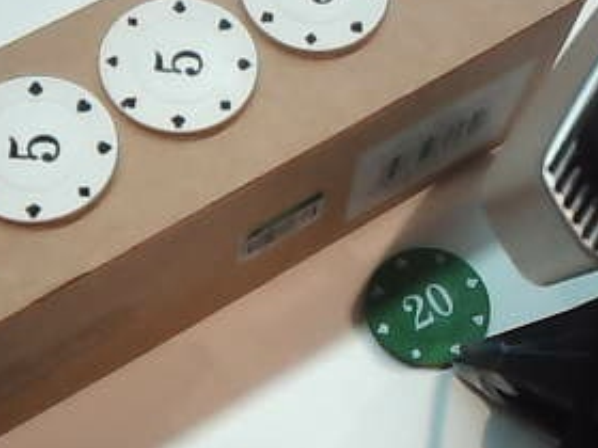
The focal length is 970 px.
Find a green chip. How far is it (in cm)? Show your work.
Pixel: (426, 304)
Opposite edges: (384, 348), (468, 265)
Size in pixels = √((468 − 384)² + (348 − 265)²) = 118 px
Actual size ≈ 3.8 cm
Depth = focal length × actual size / size in pixels = 970 × 3.8 / 118 = 31.2 cm
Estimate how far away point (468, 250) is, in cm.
30.6
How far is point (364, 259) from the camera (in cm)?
30.2
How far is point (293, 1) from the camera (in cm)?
24.7
